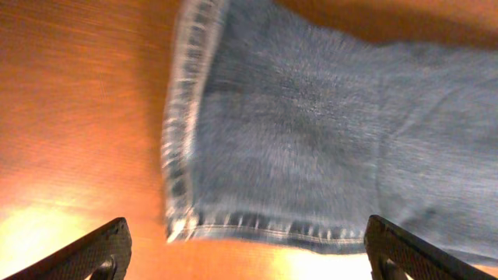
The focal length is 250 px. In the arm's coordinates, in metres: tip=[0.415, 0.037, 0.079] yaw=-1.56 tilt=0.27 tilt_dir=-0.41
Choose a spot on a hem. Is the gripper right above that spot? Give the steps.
Hem: at (180, 132)
Going straight down, the gripper lands at: (235, 163)
Offset right in the image: about -0.037 m
Offset up in the image: about 0.022 m
Image right, in the arm's axes = (cos(yaw), sin(yaw)) = (cos(-1.56), sin(-1.56)) = (0.011, -1.000)
Image up, in the arm's axes = (-sin(yaw), cos(yaw)) = (1.000, 0.011)
Move = offset right * image right + offset up * image up = -0.037 * (0.011, -1.000) + 0.022 * (1.000, 0.011) = (0.022, 0.037) m
New position = tip + move = (0.415, 0.037) + (0.022, 0.037) = (0.437, 0.074) m
Length of the move = sqrt(0.022^2 + 0.037^2) = 0.043 m
Lined up (within 0.02 m)? 0.043 >= 0.02, so no
